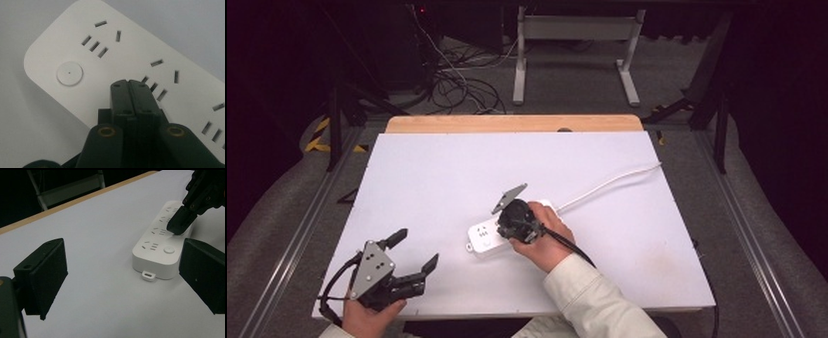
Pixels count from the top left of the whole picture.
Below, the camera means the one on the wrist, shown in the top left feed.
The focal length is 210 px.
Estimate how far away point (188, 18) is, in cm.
16.9
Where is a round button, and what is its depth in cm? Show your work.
Pixel: (70, 73)
Edges: (57, 73), (83, 73)
Size in pixels = 83 - 57 = 26 px
Real size ≈ 1.5 cm
Distance = focal length * real size / size in pixels = 210 * 1.5 / 26 = 12.1 cm
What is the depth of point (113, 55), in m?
0.125
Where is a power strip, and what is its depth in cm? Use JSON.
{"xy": [170, 80], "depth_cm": 12.0}
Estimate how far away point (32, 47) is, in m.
0.126
